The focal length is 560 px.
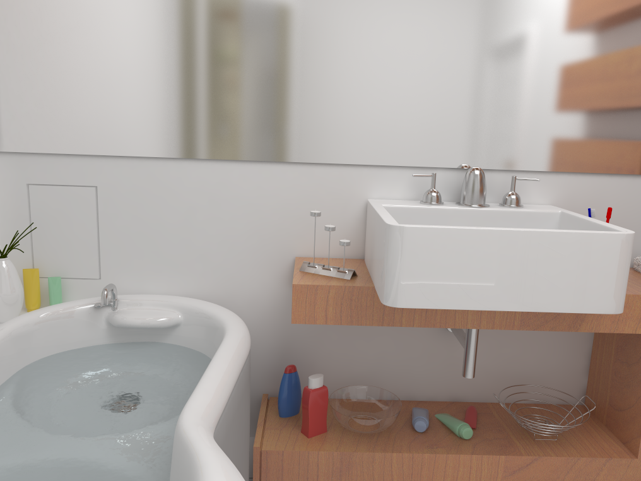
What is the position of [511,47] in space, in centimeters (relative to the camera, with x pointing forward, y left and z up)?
(186, -64, 64)

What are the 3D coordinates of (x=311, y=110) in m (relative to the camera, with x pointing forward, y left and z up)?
(1.89, 0.03, 0.44)

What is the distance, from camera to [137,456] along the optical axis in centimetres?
124

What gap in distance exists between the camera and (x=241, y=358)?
1518 mm

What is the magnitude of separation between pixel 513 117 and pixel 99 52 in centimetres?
140

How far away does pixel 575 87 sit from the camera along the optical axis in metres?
1.89

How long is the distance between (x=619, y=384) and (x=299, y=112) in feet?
4.65

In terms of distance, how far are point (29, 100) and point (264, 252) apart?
3.05 feet

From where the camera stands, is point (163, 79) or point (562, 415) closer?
point (163, 79)

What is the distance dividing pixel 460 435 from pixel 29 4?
199 cm

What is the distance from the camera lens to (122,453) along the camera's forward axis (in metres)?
1.25

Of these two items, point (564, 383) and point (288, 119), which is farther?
point (564, 383)

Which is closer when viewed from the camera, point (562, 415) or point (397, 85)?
point (397, 85)

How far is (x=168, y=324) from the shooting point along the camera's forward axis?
1840mm

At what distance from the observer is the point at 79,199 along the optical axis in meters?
1.94

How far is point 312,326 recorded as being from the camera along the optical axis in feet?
6.71

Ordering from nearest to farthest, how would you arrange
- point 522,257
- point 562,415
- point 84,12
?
point 522,257
point 84,12
point 562,415

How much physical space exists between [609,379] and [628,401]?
0.12 m

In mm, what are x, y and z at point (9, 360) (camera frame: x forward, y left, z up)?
(1578, 878, -339)

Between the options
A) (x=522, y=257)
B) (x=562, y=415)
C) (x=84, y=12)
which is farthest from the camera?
(x=562, y=415)

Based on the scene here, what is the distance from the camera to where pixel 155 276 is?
6.56 feet

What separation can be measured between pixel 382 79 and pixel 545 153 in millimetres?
620

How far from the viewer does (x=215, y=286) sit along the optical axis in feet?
6.59
